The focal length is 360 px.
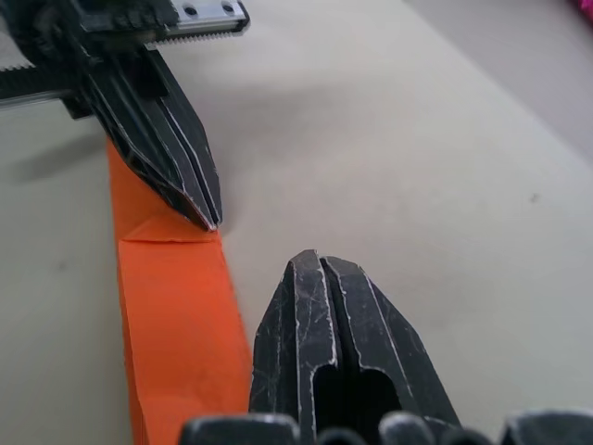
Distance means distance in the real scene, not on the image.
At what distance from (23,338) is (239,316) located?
67 millimetres

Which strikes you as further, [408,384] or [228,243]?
[228,243]

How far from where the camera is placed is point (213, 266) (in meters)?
0.134

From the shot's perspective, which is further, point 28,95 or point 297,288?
point 28,95

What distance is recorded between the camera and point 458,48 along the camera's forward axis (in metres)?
0.279

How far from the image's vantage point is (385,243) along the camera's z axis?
15.6 centimetres

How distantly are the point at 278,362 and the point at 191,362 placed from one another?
58 millimetres

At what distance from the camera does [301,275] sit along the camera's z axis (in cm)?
7.8

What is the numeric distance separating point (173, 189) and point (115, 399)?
7.0cm

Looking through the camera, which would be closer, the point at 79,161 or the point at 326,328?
the point at 326,328

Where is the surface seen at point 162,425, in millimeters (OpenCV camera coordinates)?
(-35, 54, 95)

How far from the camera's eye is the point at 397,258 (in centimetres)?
15.2

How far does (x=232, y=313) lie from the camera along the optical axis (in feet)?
0.406

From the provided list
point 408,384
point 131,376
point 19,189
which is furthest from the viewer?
point 19,189

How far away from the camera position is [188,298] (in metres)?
0.119

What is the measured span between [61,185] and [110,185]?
0.020 metres

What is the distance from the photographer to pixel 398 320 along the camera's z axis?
6.9 centimetres

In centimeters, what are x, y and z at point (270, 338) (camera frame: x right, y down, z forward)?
(-0.5, 2.1, 6.5)

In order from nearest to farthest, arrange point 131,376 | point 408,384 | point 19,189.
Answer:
1. point 408,384
2. point 131,376
3. point 19,189

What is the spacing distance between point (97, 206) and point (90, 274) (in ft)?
0.104

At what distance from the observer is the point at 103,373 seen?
110mm

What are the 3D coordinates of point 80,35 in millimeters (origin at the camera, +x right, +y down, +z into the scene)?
(-72, -61, 119)

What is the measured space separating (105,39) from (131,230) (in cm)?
6.6
